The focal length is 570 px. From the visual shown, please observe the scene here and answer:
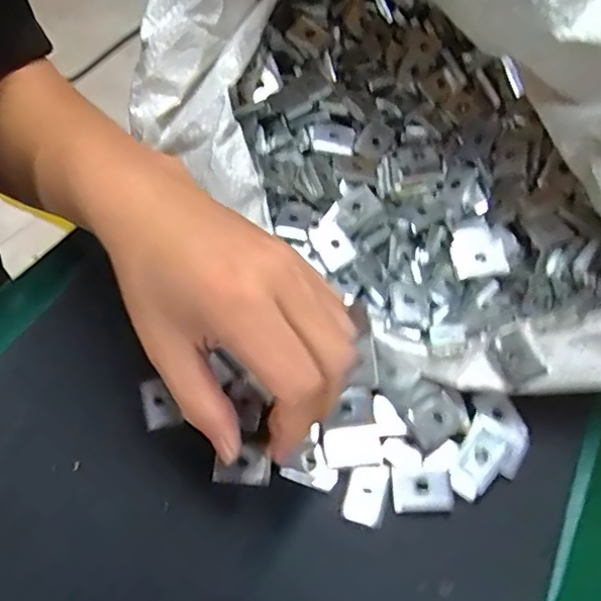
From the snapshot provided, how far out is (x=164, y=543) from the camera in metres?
0.267

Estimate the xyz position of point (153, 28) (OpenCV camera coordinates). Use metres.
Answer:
(-0.088, -0.161, 0.329)

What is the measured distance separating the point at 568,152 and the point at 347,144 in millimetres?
132

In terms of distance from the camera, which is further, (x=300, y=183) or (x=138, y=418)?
(x=300, y=183)

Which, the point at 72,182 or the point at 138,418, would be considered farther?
the point at 138,418

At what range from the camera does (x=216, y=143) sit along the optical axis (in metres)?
0.326

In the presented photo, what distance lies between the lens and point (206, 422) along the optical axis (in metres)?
0.245

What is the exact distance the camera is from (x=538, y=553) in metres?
0.284

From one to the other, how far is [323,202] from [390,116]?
3.66 inches

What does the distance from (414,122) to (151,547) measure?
1.030ft

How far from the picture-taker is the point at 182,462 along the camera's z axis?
0.291 metres

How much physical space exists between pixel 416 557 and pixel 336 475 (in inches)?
1.99

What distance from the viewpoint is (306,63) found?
391mm

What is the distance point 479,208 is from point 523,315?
7.8 centimetres

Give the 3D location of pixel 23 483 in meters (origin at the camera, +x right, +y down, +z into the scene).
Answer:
(-0.138, 0.090, 0.279)

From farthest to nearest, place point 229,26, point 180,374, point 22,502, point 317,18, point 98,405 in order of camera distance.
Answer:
point 317,18 > point 229,26 > point 98,405 > point 22,502 > point 180,374

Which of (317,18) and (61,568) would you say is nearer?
(61,568)

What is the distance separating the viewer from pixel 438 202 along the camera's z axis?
385 mm

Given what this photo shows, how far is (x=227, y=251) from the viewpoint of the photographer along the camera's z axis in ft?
0.745

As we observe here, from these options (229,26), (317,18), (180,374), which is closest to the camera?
(180,374)

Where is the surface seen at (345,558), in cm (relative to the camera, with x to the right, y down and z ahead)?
(2.0, 11.8, 27.1)

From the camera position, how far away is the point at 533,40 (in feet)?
0.932
